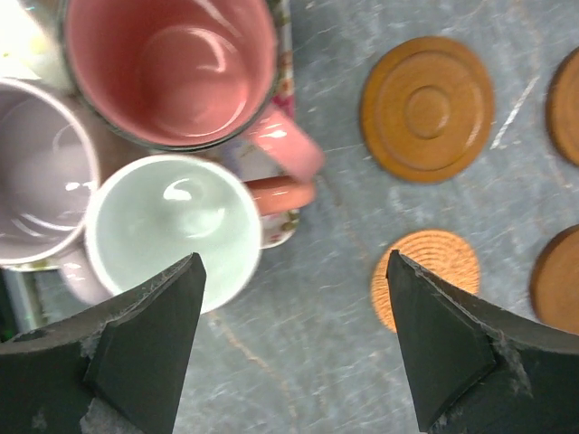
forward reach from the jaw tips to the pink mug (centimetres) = 16.2
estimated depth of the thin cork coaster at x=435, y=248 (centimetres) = 32.9
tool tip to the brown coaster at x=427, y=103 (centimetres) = 21.0
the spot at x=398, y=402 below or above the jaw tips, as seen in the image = below
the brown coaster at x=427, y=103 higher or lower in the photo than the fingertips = higher
